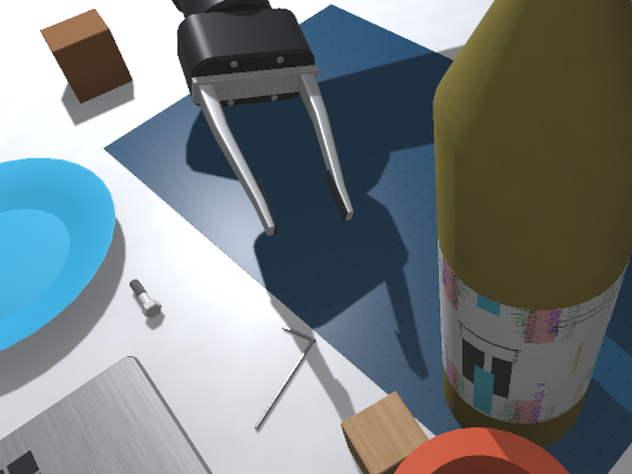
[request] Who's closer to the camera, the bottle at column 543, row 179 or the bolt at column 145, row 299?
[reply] the bottle
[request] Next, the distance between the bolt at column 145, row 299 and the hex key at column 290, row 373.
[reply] roughly 131mm
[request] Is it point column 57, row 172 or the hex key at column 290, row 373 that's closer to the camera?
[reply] the hex key at column 290, row 373
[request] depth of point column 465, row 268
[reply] roughly 285mm
